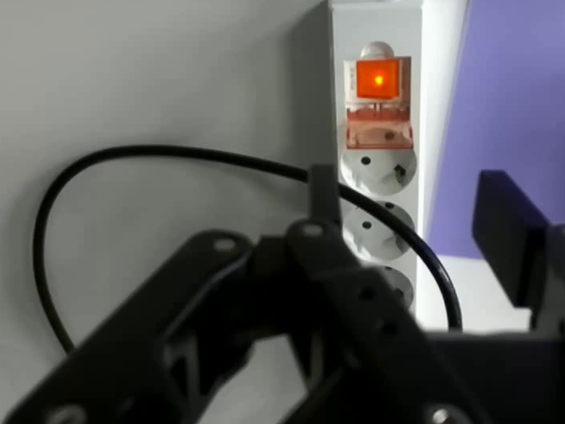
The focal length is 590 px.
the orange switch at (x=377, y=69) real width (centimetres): 2
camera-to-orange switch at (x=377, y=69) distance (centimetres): 29
